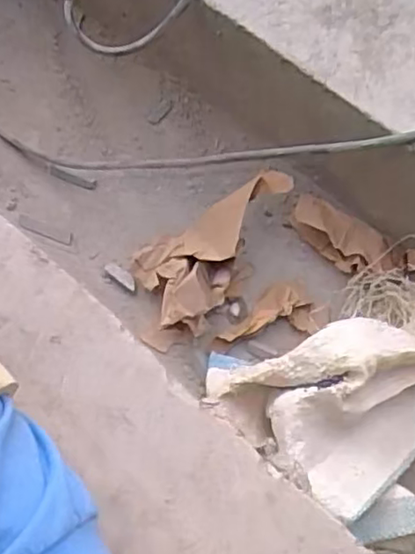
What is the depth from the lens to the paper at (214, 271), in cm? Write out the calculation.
Edge pixels: (140, 337), (313, 311)
Real size across the line of sight ~ 18.7 cm
Size in pixels = sqrt((313 - 140)**2 + (337 - 311)**2) = 175 px
Focal length ~ 630 px
Depth = focal length * real size / size in pixels = 630 * 18.7 / 175 = 67.3 cm
